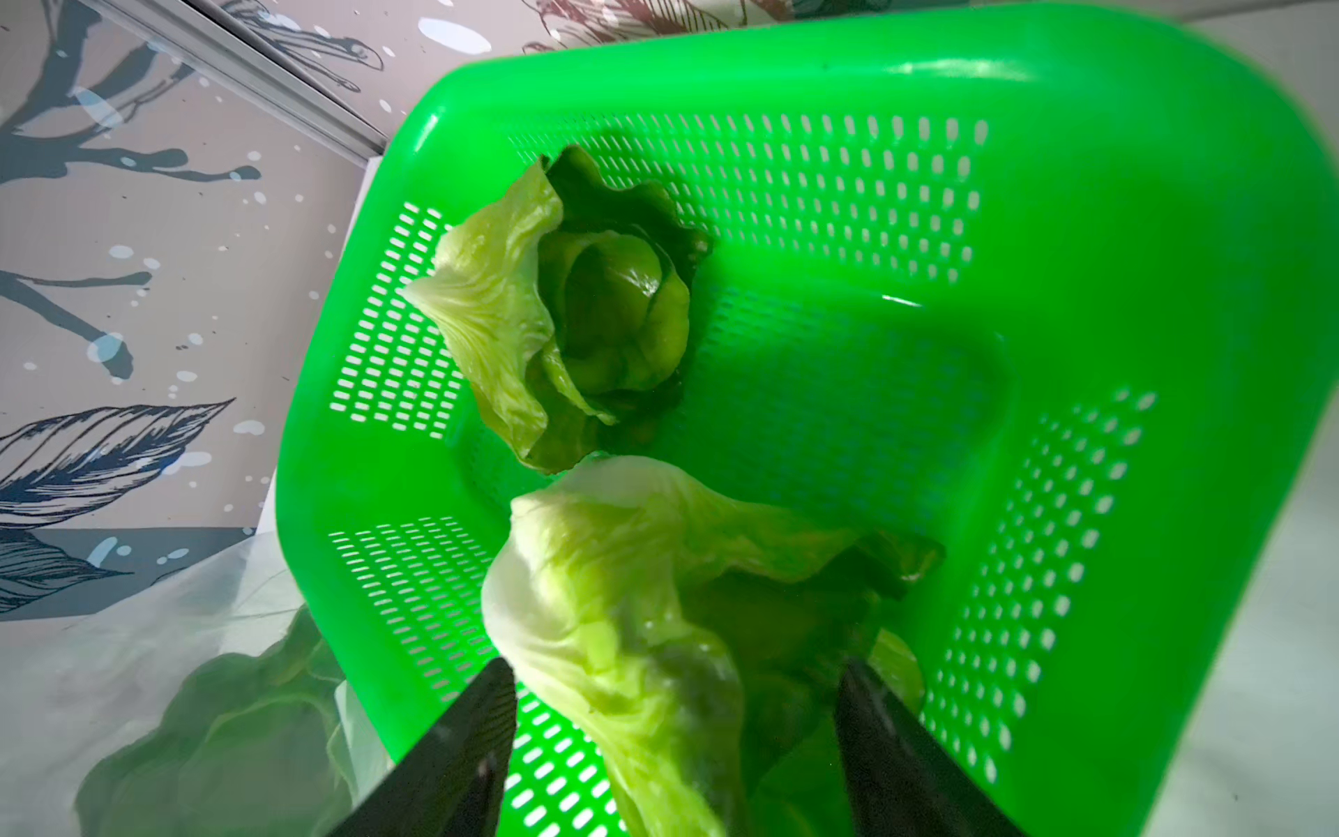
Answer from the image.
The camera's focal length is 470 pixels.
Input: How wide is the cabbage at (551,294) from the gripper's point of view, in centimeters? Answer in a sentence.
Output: The width of the cabbage at (551,294) is 11.8 centimeters.
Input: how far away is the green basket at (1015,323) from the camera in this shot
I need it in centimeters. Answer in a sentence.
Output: The green basket at (1015,323) is at a depth of 16.3 centimeters.
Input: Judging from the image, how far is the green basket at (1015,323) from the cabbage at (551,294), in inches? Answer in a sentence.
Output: From the green basket at (1015,323) to the cabbage at (551,294) it is 6.6 inches.
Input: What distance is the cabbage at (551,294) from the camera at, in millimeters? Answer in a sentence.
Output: The depth of the cabbage at (551,294) is 179 millimeters.
